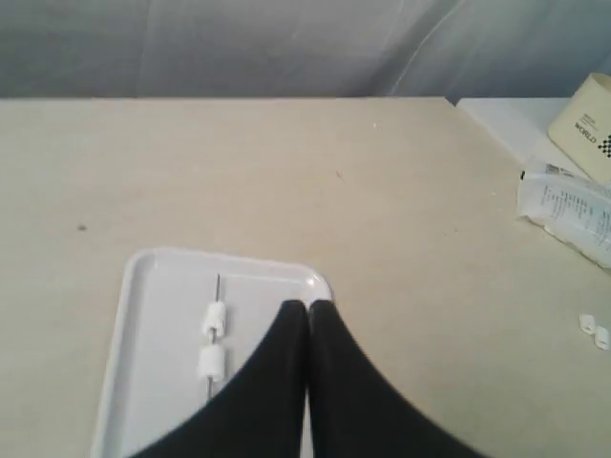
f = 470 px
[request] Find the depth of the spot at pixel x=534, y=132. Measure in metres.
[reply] 0.958m
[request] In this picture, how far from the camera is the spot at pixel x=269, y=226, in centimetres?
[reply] 51.8cm
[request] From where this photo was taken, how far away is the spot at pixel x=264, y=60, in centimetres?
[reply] 79.2cm
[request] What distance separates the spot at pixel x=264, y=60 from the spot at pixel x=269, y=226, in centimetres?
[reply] 38.4cm
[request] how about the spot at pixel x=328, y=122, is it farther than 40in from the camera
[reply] no
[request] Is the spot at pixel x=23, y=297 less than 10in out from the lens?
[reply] no
